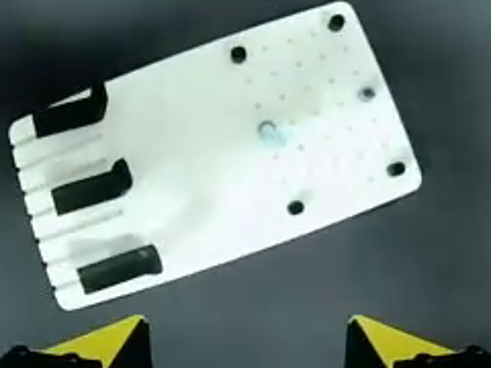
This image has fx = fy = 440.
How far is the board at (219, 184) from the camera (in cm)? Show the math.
Actual size ≈ 16.2 cm
Edges: (172, 55), (246, 257)
Apparent size = sqrt((246 - 172)^2 + (257 - 55)^2) = 215 px
Depth = focal length * actual size / apparent size = 440 * 16.2 / 215 = 33.2 cm
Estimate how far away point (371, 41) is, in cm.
33.1
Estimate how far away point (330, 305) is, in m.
0.314
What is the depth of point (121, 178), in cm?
28.1
